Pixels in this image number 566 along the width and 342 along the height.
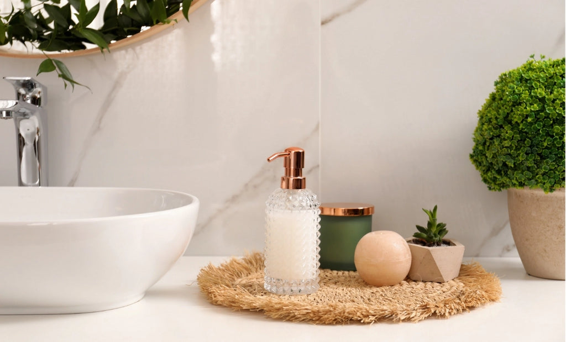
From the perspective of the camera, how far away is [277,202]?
676 mm

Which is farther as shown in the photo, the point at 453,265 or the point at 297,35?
the point at 297,35

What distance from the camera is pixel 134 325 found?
561mm

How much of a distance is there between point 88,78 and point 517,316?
0.81 metres

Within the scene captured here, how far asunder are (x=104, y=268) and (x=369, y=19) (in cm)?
64

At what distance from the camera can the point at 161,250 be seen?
60 centimetres

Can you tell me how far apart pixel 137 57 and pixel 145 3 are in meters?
0.10

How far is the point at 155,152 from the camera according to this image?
3.05ft

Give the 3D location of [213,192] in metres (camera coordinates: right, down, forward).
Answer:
(-0.13, 0.04, 0.93)

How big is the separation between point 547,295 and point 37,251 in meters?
0.65

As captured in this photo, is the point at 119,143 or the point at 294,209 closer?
the point at 294,209

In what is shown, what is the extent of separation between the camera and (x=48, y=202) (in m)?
0.83

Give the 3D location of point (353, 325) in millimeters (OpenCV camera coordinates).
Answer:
(81, 178, 571)

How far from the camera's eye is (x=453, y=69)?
2.99 feet

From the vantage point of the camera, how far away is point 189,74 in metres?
0.92

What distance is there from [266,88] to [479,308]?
519mm

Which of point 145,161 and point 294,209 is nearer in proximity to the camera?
point 294,209

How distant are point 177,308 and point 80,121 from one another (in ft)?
1.55

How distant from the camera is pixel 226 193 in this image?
932 mm

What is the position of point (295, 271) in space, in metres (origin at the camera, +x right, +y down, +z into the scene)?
(0.02, 0.13, 0.66)

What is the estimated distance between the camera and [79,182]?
3.08 ft
